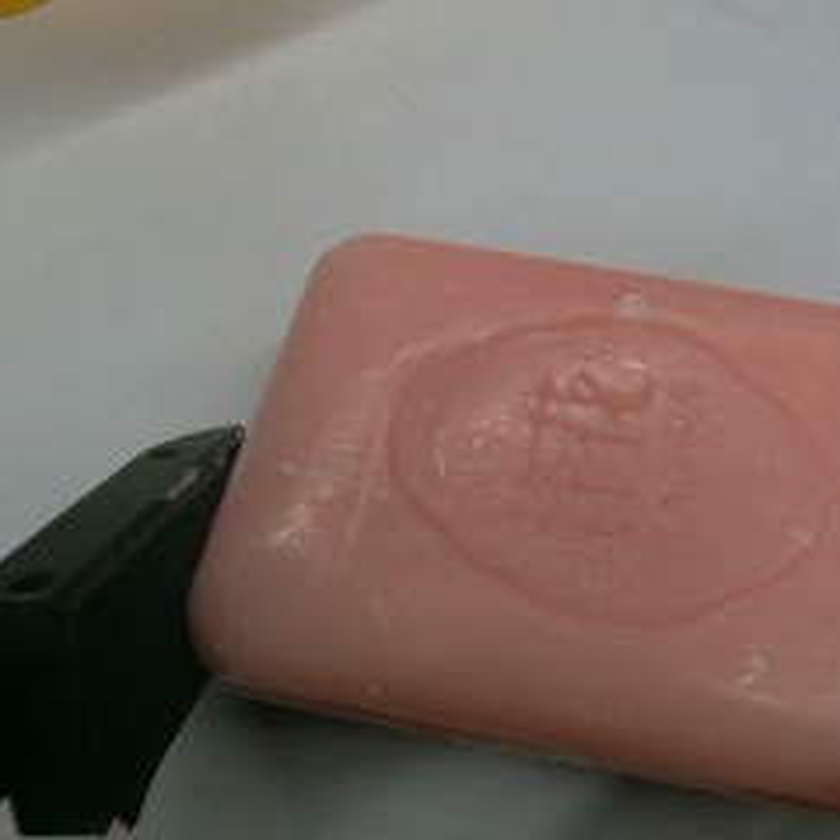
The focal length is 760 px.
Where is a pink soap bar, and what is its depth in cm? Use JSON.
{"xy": [593, 540], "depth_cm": 6.9}
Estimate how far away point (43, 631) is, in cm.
5.7
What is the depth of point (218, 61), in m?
0.14
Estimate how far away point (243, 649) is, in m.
0.07
